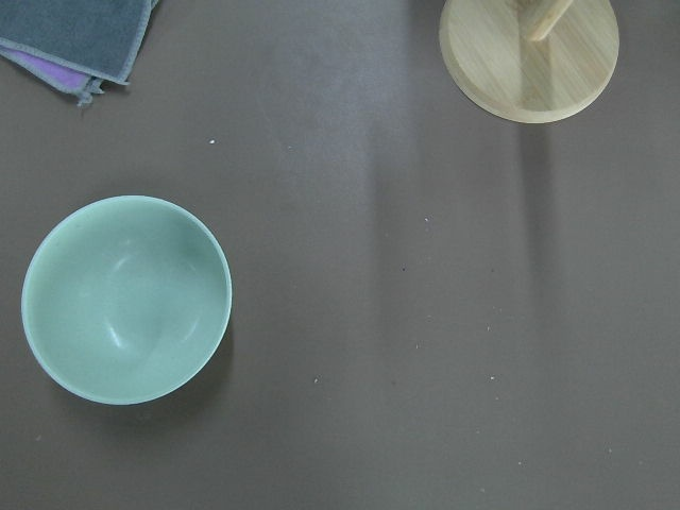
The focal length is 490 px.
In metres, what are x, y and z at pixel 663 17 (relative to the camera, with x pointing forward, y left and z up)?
(0.425, -0.280, 0.205)

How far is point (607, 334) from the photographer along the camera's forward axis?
38.1cm

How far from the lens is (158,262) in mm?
371

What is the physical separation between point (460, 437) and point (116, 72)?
1.287ft

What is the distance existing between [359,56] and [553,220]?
20.8cm

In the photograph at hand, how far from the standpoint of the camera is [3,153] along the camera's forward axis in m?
0.388

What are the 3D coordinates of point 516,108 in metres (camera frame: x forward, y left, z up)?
(0.398, -0.142, 0.117)

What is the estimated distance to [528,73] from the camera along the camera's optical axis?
0.401 metres

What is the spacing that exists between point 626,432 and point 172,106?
43.6cm

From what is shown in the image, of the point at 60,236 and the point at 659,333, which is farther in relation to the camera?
the point at 659,333

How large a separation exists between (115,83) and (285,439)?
31.3 cm

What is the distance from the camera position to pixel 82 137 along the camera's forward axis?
392 millimetres

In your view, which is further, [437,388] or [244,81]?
[244,81]

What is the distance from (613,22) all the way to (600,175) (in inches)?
5.21

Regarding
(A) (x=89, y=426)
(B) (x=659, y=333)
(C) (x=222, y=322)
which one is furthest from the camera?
(B) (x=659, y=333)

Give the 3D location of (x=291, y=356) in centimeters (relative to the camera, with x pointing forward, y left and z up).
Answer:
(37.2, 3.8, -7.8)

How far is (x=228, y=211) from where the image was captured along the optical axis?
38.7 centimetres

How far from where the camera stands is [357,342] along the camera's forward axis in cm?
37.5

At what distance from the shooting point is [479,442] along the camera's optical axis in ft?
1.202

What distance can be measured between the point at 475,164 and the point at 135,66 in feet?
0.950

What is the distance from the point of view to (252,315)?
1.233ft

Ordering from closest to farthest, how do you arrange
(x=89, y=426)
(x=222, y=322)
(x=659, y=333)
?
1. (x=222, y=322)
2. (x=89, y=426)
3. (x=659, y=333)

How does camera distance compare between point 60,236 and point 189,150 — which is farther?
point 189,150
